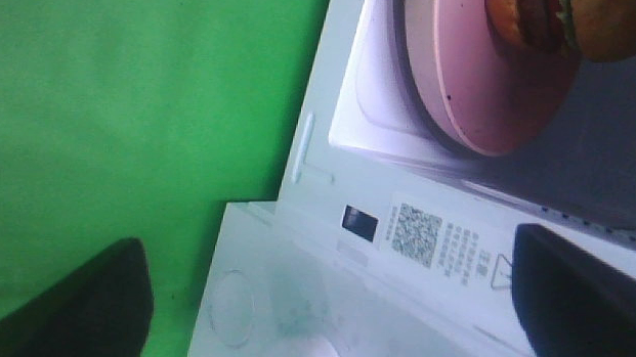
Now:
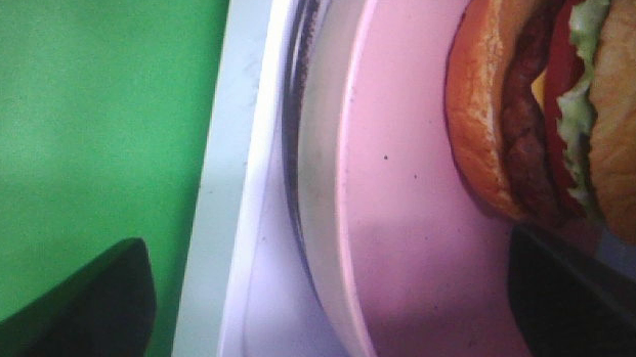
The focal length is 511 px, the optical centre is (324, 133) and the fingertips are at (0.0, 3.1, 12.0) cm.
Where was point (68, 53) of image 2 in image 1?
out of view
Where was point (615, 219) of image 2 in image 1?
[581, 31]
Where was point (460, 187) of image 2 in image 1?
[486, 27]
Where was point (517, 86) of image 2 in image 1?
out of view
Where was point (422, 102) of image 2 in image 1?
out of view
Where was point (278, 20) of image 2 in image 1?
out of view
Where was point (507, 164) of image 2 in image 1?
[520, 0]
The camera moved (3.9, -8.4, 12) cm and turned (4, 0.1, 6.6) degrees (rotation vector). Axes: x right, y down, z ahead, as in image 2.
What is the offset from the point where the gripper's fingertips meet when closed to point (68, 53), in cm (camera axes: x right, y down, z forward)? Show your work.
Match in image 1: out of view, so can't triangulate
Estimated depth ≈ 15.8 cm
Right of the camera = (x - centre x) * depth / focal length = (68 - 324) * 15.8 / 511 = -7.9 cm
Down from the camera = (y - centre y) * depth / focal length = (53 - 133) * 15.8 / 511 = -2.5 cm
From the fingertips = (right, down, depth) - fingertips = (-7.9, -2.5, 15.8) - (0.0, 3.1, 12.0) = (-7.9, -5.6, 3.8) cm
Between the fingers? no
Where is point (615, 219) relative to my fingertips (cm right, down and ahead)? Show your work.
Match in image 1: (581, 31)
Lens distortion: small
Corrected for the turn = (581, 31) rotated by (-4, -0.1, -6.6) degrees = (565, 39)
Shift in y = 39 - 219 = -180 px
Pixels from centre = 39 - 133 = -94 px
Depth = (focal length * move down - pixels from centre * move ahead) / shift = (511 * (-8.4) - (-94) * 12) / (-180) = (-4292.4 - (-1128)) / (-180) = -3164.4 / (-180) = 17.6 cm
Right of the camera = (x - centre x) * depth / focal length = (615 - 324) * 17.6 / 511 = 10.0 cm
Down from the camera = (y - centre y) * depth / focal length = (219 - 133) * 17.6 / 511 = 3.0 cm
From the fingertips = (right, down, depth) - fingertips = (10.0, 3.0, 17.6) - (0.0, 3.1, 12.0) = (10.0, -0.1, 5.6) cm
Between the fingers? no
